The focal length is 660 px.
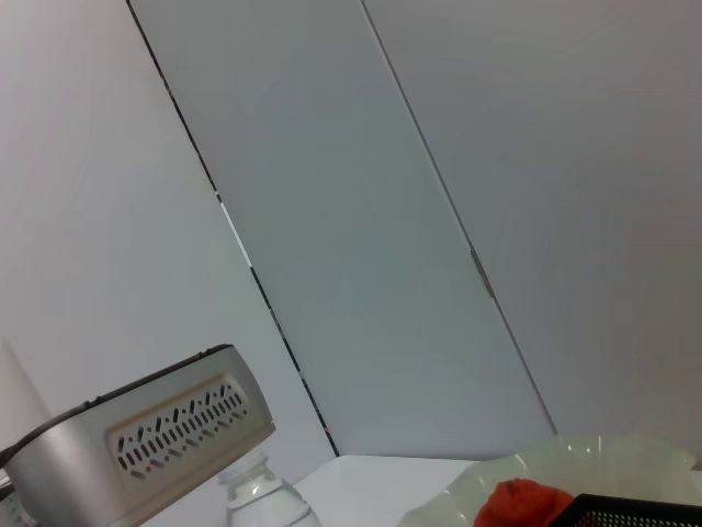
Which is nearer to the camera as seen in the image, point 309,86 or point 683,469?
point 683,469

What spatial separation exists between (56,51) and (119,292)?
31.9cm

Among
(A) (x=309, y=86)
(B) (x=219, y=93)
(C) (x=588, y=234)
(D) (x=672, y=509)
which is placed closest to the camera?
(D) (x=672, y=509)

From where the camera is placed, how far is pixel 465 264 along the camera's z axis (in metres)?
0.622

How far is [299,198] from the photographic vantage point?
786 millimetres

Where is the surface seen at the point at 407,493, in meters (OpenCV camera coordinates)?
(0.053, 0.244, 0.713)

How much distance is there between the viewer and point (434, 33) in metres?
0.552

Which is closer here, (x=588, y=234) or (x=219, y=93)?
(x=588, y=234)

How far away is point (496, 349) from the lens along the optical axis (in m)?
0.633

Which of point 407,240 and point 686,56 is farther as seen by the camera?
point 407,240

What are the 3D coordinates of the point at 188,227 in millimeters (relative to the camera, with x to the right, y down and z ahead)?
(-231, -50, 905)

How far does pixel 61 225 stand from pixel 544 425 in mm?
610

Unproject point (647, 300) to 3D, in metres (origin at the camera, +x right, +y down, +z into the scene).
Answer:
(0.214, 0.026, 0.496)

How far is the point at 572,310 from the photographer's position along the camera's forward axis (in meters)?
0.550

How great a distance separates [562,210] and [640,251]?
0.067 m

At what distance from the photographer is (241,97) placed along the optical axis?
799 mm

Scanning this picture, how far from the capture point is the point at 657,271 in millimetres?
481

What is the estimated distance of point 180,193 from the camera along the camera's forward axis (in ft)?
2.977

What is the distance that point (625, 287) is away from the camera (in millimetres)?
505

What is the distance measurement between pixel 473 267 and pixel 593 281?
12.1 cm

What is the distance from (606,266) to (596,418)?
5.74 inches

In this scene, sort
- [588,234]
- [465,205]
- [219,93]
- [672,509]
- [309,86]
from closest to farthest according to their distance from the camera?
[672,509] → [588,234] → [465,205] → [309,86] → [219,93]

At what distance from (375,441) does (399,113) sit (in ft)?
1.463
